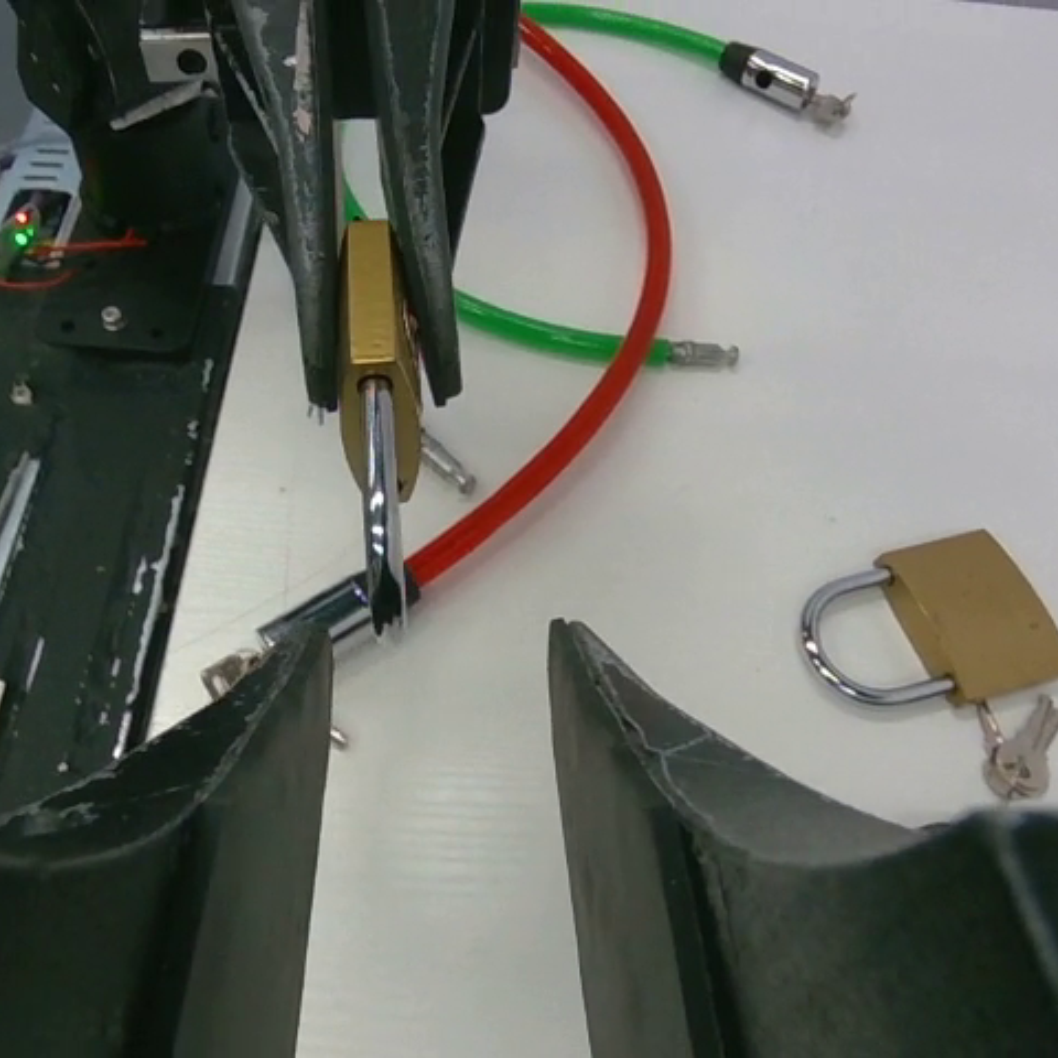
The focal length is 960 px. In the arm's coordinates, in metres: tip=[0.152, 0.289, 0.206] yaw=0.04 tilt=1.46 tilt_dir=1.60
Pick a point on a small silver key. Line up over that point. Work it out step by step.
Small silver key: pixel (1017, 772)
Where the gripper would land: (401, 907)
Error right in the picture ≈ 0.225 m
Error up in the picture ≈ 0.048 m
Picture right, in the arm's axes = (cos(yaw), sin(yaw)) = (cos(0.04), sin(0.04)) = (0.999, 0.040)
Picture up, in the arm's axes = (-sin(yaw), cos(yaw)) = (-0.040, 0.999)
Move = error right · picture right + error up · picture up = 0.225 · (0.999, 0.040) + 0.048 · (-0.040, 0.999) = (0.223, 0.057) m
Target = tip + move = (0.152, 0.289) + (0.223, 0.057) = (0.375, 0.346) m
Distance to move = √(0.223² + 0.057²) = 0.230 m
Lined up before moving (within 0.02 m)? 0.230 ≥ 0.02, so no
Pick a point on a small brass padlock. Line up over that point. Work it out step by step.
Small brass padlock: pixel (959, 594)
Where the gripper would land: (401, 907)
Error right in the picture ≈ 0.217 m
Error up in the picture ≈ 0.116 m
Picture right, in the arm's axes = (cos(yaw), sin(yaw)) = (cos(0.04), sin(0.04)) = (0.999, 0.040)
Picture up, in the arm's axes = (-sin(yaw), cos(yaw)) = (-0.040, 0.999)
Move = error right · picture right + error up · picture up = 0.217 · (0.999, 0.040) + 0.116 · (-0.040, 0.999) = (0.212, 0.125) m
Target = tip + move = (0.152, 0.289) + (0.212, 0.125) = (0.364, 0.414) m
Distance to move = √(0.212² + 0.125²) = 0.246 m
Lined up before moving (within 0.02 m)? 0.246 ≥ 0.02, so no
